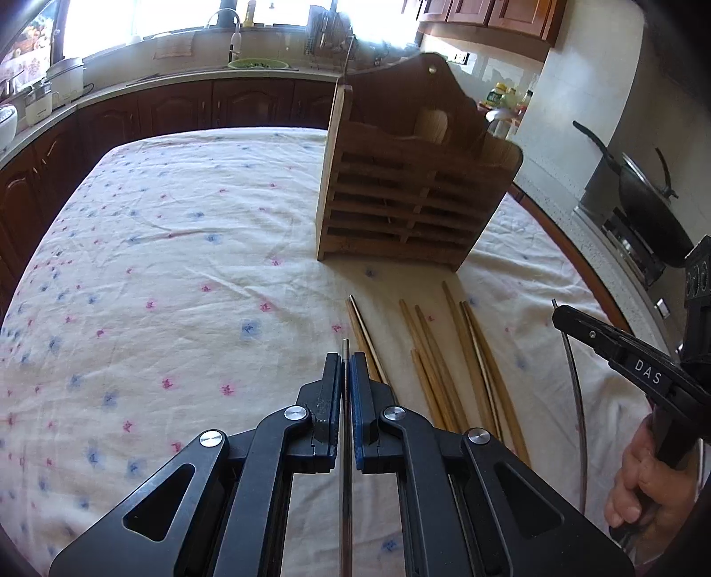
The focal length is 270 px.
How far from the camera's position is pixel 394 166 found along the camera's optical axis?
6.61 inches

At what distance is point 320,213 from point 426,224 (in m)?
0.088

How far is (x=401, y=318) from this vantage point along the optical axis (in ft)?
0.667

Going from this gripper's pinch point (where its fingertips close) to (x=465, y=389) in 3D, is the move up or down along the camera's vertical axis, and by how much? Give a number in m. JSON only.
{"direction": "down", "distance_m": 0.035}

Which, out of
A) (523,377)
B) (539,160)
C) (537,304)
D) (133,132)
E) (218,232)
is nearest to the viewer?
(523,377)

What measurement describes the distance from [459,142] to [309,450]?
24.9 centimetres

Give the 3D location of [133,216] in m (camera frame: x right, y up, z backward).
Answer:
(-0.216, 0.077, -0.215)

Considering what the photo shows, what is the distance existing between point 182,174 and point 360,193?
24.6 cm

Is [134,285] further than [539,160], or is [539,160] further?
[539,160]

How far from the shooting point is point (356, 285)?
216mm

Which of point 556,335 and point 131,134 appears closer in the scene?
point 556,335

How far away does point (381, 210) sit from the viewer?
195 millimetres

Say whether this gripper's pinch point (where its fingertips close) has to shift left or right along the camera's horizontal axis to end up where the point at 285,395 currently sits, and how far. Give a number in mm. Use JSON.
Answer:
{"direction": "left", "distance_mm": 32}

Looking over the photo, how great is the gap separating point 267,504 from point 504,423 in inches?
7.36

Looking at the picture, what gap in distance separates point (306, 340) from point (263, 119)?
46.54 inches

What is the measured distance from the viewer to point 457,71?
109.9cm

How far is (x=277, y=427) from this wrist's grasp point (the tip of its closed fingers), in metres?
0.067

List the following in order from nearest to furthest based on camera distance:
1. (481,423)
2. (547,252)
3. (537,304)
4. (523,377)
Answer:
(481,423), (523,377), (537,304), (547,252)

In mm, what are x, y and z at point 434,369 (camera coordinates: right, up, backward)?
(64, -54, -179)

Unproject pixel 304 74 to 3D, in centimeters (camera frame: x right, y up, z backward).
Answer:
(-15.8, 91.4, -87.9)

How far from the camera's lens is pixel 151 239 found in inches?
7.94

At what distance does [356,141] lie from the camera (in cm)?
15.3

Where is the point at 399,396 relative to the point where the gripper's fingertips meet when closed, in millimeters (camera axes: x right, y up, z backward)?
(37, -32, -31)

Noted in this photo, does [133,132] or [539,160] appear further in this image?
[133,132]

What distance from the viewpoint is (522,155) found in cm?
16.2

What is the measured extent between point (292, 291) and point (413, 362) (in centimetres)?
10.0

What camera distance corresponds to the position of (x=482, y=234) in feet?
1.048
